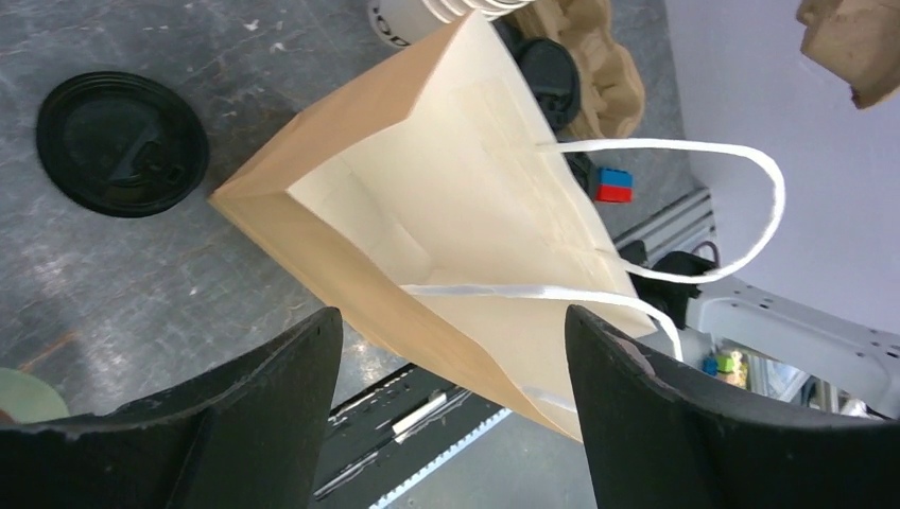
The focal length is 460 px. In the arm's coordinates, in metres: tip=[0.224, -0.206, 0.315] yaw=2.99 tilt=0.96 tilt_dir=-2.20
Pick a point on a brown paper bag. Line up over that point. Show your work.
Brown paper bag: at (373, 188)
Going straight down, the gripper lands at: (266, 258)
Gap right in the picture ≈ 0.097 m
Gap up in the picture ≈ 0.064 m
Picture right, in the arm's axes = (cos(yaw), sin(yaw)) = (cos(2.99), sin(2.99)) = (-0.989, 0.151)
Picture up, in the arm's axes = (-sin(yaw), cos(yaw)) = (-0.151, -0.989)
Move = gap right × picture right + gap up × picture up = 0.097 × (-0.989, 0.151) + 0.064 × (-0.151, -0.989) = (-0.106, -0.049) m
New position = tip + move = (0.224, -0.206) + (-0.106, -0.049) = (0.118, -0.255) m
Distance to move = √((-0.106)² + (-0.049)²) = 0.117 m
Lined up before the move (within 0.02 m)? 0.117 ≥ 0.02, so no
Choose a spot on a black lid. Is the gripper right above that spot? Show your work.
Black lid: at (123, 145)
Going straight down, the gripper lands at: (266, 258)
Gap right in the picture ≈ -0.097 m
Gap up in the picture ≈ 0.083 m
Picture right, in the arm's axes = (cos(yaw), sin(yaw)) = (cos(2.99), sin(2.99)) = (-0.989, 0.151)
Picture up, in the arm's axes = (-sin(yaw), cos(yaw)) = (-0.151, -0.989)
Move = gap right × picture right + gap up × picture up = -0.097 × (-0.989, 0.151) + 0.083 × (-0.151, -0.989) = (0.083, -0.097) m
New position = tip + move = (0.224, -0.206) + (0.083, -0.097) = (0.307, -0.303) m
Distance to move = √(0.083² + (-0.097)²) = 0.128 m
Lined up (within 0.02 m)? 0.128 ≥ 0.02, so no
